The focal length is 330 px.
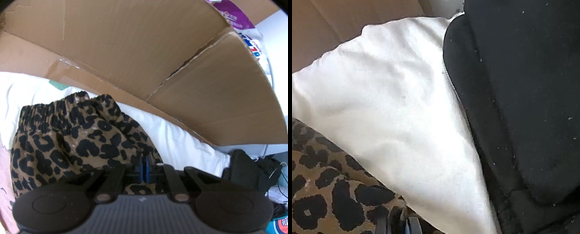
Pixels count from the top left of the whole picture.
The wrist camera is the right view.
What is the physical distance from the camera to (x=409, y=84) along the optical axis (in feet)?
0.89

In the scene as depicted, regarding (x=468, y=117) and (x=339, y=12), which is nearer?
(x=468, y=117)

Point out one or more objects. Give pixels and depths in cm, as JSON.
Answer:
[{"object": "white bedding", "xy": [385, 106], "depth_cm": 26.8}]

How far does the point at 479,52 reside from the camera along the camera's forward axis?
24.5 centimetres

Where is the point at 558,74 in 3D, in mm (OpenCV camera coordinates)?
(76, -27, 195)

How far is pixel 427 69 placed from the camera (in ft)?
0.91

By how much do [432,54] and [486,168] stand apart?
12.8 cm

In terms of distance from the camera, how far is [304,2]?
1.096ft

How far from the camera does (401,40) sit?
0.31 metres

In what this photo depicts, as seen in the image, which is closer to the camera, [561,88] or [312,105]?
[561,88]

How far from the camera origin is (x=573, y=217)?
15.6cm

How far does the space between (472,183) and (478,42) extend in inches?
4.53

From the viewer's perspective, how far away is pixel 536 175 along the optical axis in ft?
0.54

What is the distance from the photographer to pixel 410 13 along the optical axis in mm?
357

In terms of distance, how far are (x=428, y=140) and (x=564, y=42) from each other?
4.53 inches

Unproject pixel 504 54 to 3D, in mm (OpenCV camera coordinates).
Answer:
(48, -44, 227)

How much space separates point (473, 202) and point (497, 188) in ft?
0.05
